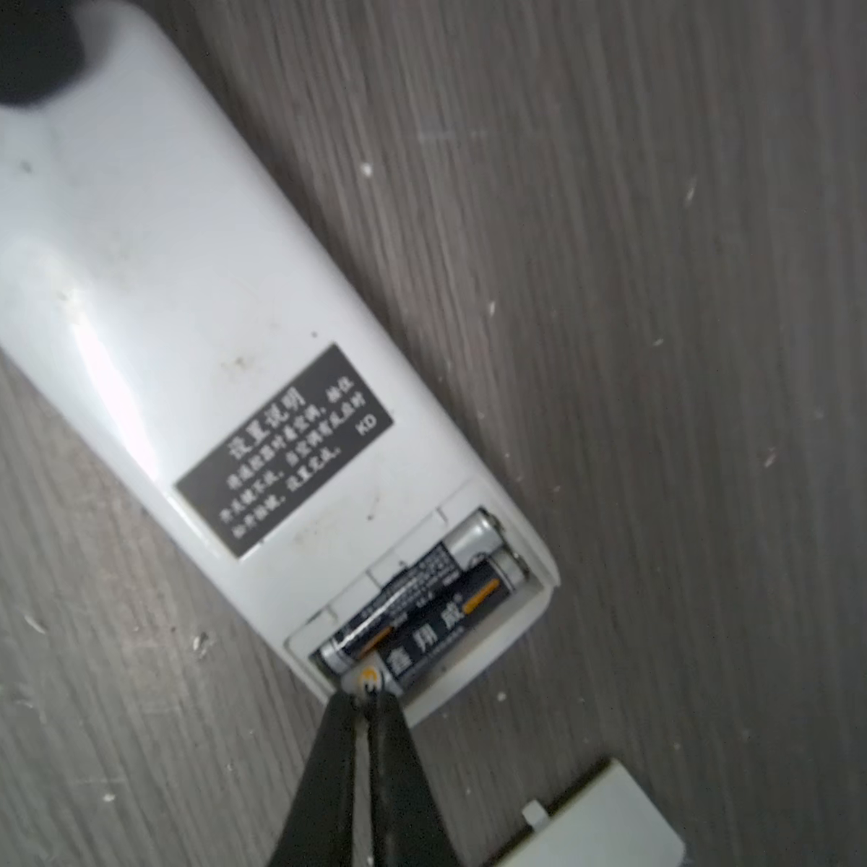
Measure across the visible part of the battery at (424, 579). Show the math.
True size ≈ 4.3 cm
Edges: (322, 662), (496, 522)
Size in pixels = √((496 − 322)² + (662 − 522)²) = 223 px
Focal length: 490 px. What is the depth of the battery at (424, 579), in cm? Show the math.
Depth = focal length × true size / size in pixels = 490 × 4.3 / 223 = 9.4 cm
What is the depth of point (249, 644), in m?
0.11
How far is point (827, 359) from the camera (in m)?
0.11
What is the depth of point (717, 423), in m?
0.11
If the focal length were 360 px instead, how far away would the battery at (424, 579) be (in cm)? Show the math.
Depth = focal length × true size / size in pixels = 360 × 4.3 / 223 = 6.9 cm
